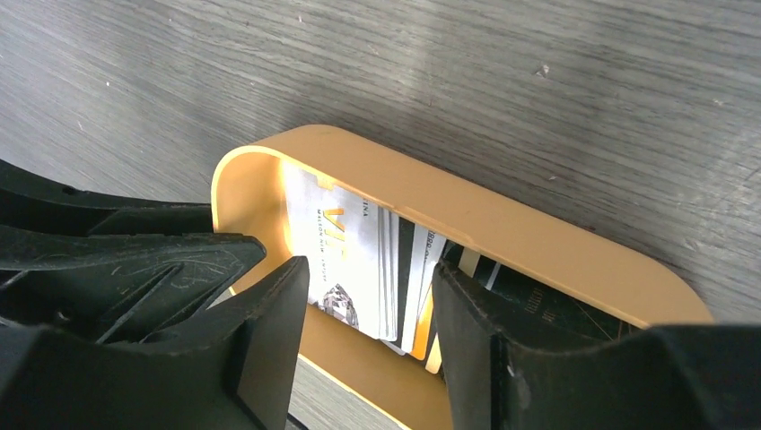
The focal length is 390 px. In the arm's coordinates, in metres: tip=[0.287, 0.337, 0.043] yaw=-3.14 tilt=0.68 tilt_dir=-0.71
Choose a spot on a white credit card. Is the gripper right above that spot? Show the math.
White credit card: at (334, 219)
Where the gripper would land: (384, 252)
Gap right in the image ≈ -0.024 m
Gap up in the image ≈ 0.009 m
Image right, in the arm's axes = (cos(yaw), sin(yaw)) = (cos(-3.14), sin(-3.14)) = (-1.000, -0.002)
Image up, in the arm's axes = (-sin(yaw), cos(yaw)) = (0.002, -1.000)
Move = gap right × image right + gap up × image up = -0.024 × (-1.000, -0.002) + 0.009 × (0.002, -1.000) = (0.024, -0.009) m
New position = tip + move = (0.287, 0.337) + (0.024, -0.009) = (0.311, 0.328) m
Distance to move = √(0.024² + (-0.009)²) = 0.026 m
Lined up (within 0.02 m)? 0.026 ≥ 0.02, so no
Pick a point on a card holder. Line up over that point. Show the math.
Card holder: at (622, 284)
Where the gripper would land: (384, 252)
Gap right in the image ≈ 0.081 m
Gap up in the image ≈ 0.020 m, after correcting for the viewing angle (in raw pixels, the point is below the landing spot)
Image right, in the arm's axes = (cos(yaw), sin(yaw)) = (cos(-3.14), sin(-3.14)) = (-1.000, -0.002)
Image up, in the arm's axes = (-sin(yaw), cos(yaw)) = (0.002, -1.000)
Move = gap right × image right + gap up × image up = 0.081 × (-1.000, -0.002) + 0.020 × (0.002, -1.000) = (-0.081, -0.020) m
New position = tip + move = (0.287, 0.337) + (-0.081, -0.020) = (0.206, 0.317) m
Distance to move = √((-0.081)² + (-0.020)²) = 0.083 m
Lined up before the move (within 0.02 m)? 0.083 ≥ 0.02, so no
